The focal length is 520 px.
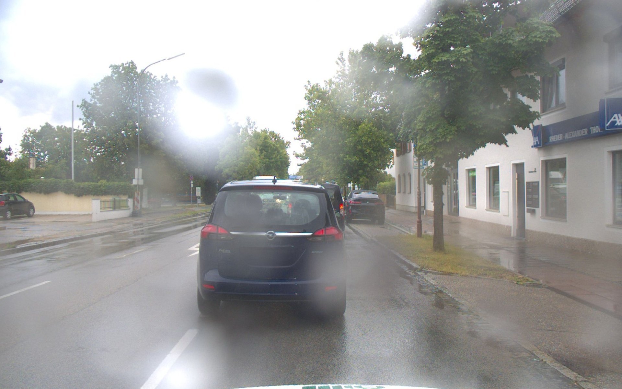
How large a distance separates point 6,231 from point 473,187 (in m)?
19.9

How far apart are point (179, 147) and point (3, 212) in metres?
14.6

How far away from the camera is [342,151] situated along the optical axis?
39.0m

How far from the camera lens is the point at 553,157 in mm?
14711

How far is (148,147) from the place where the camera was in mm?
38692

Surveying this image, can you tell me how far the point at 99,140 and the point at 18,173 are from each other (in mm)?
6117

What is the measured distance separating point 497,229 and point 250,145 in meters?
46.7

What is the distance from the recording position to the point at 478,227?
21.7m

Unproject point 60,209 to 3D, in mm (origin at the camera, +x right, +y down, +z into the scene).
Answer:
(-16314, 1119, 33338)

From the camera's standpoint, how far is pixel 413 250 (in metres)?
12.9

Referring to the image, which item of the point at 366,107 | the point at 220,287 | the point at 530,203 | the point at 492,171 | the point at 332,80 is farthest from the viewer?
the point at 332,80

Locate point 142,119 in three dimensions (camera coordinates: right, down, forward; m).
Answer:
(-12.91, -5.11, 38.94)

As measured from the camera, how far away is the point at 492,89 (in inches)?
473

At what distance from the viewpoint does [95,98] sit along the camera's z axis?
133ft

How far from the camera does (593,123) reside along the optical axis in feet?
40.2

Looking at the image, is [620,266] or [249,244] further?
[620,266]

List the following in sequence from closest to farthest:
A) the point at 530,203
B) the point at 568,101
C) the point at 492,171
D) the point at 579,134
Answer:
the point at 579,134 → the point at 568,101 → the point at 530,203 → the point at 492,171

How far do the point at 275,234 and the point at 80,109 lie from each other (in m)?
39.0

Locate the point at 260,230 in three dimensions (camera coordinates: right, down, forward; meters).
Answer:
(-0.61, 0.41, 5.72)

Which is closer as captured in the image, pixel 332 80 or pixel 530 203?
pixel 530 203

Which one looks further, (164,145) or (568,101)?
(164,145)

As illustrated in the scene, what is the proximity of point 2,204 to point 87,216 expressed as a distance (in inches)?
188

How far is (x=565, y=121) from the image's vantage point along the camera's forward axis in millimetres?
13514
